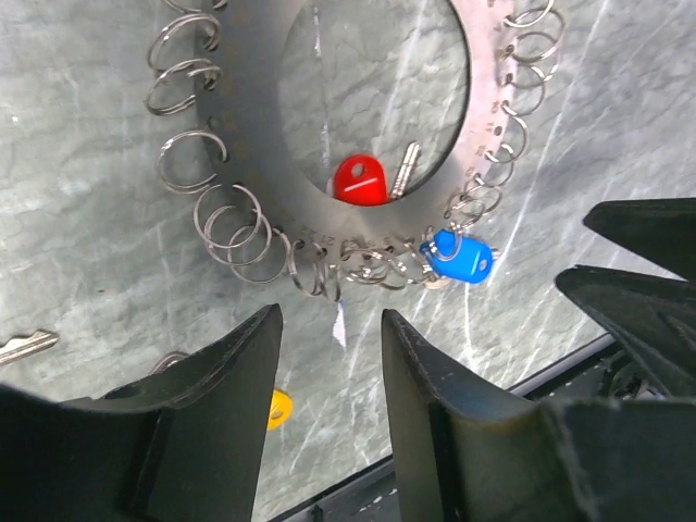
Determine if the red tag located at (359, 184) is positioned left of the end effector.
No.
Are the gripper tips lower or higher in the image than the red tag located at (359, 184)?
Lower.
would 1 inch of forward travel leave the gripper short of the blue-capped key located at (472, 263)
Yes.
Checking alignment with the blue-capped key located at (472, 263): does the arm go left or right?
right
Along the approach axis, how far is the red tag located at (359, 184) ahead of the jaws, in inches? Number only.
2
